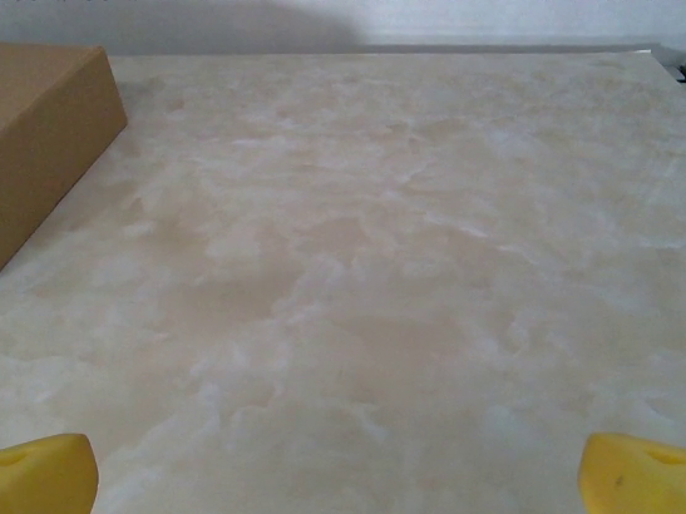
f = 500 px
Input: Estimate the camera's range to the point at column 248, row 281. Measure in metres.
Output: 0.234 metres.
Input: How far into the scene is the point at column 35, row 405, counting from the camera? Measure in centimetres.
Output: 18.9 centimetres.
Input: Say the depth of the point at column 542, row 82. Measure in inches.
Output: 14.7 inches.
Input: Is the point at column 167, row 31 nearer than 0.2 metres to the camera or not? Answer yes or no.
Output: No.
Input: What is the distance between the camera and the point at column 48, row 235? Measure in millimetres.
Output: 258 millimetres.
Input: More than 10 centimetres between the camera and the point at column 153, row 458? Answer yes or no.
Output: Yes.
